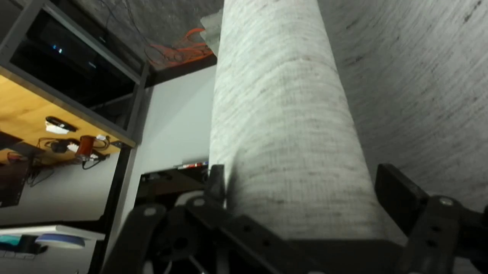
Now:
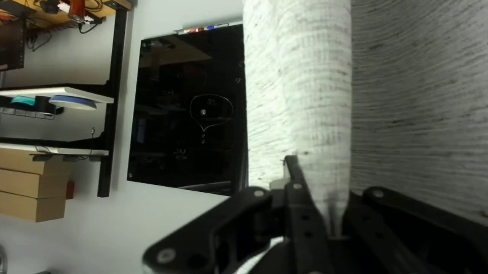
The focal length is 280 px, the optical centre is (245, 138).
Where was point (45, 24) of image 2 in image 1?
[51, 161]
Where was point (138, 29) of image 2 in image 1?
[139, 164]
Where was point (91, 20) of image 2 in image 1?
[96, 157]
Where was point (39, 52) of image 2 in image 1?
[36, 188]
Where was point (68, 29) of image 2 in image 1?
[71, 165]
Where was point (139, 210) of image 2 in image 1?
out of view
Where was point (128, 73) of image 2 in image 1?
[124, 206]
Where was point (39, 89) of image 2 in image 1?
[29, 227]
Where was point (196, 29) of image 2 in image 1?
[195, 164]
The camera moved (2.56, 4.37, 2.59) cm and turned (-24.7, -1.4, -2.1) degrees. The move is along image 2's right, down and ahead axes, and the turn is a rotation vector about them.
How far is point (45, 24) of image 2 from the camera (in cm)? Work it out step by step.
In image 1: (51, 161)
Lens distortion: small
Corrected for the turn = (51, 161) rotated by (24.7, 1.4, 2.1) degrees = (50, 29)
Disparity in x = 50 - 45 = 5 px, too small to triangulate
Depth ≈ 254.4 cm
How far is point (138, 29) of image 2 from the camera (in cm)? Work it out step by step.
In image 1: (139, 164)
Lens distortion: small
Corrected for the turn = (139, 164) rotated by (24.7, 1.4, 2.1) degrees = (142, 36)
Disparity in y = 36 - 29 = 7 px, too small to triangulate
Depth ≈ 208.1 cm
